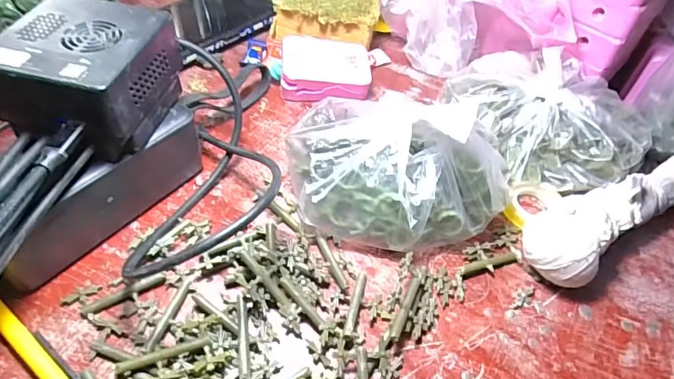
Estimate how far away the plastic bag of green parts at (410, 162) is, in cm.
28.7
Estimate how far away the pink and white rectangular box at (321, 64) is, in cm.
38.1
